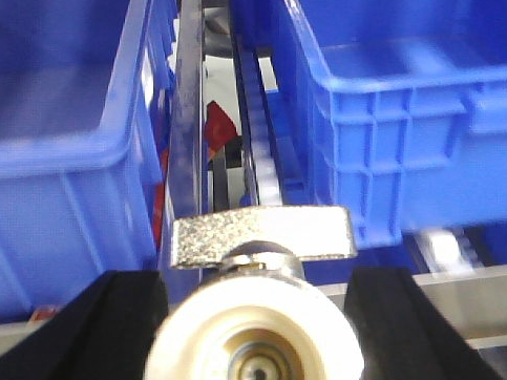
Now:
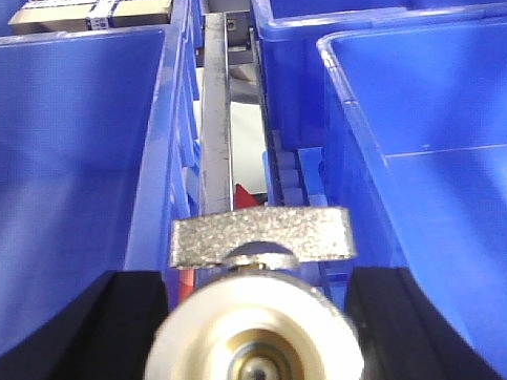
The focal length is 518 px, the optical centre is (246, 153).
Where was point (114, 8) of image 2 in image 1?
out of view
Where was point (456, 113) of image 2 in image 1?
[374, 11]
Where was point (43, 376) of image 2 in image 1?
on the gripper
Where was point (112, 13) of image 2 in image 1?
out of view
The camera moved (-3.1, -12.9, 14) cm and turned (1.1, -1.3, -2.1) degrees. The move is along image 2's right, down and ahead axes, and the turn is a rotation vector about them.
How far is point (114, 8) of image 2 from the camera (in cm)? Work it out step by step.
Same point in image 1: out of view, so can't triangulate
Estimated depth ~ 80.5 cm
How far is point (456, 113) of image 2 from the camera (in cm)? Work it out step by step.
Same point in image 1: (374, 11)
Lens distortion: small
Without the rotation = (374, 11) rotated by (-1.1, 1.3, 2.1) degrees = (391, 26)
Shift in y = 26 - 113 = -87 px
Pixels from centre = 26 - 153 = -127 px
Depth = (focal length * move down - pixels from centre * move ahead) / shift = (518 * (-12.9) - (-127) * 14) / (-87) = (-6682.2 - (-1778)) / (-87) = -4904.2 / (-87) = 56.4 cm
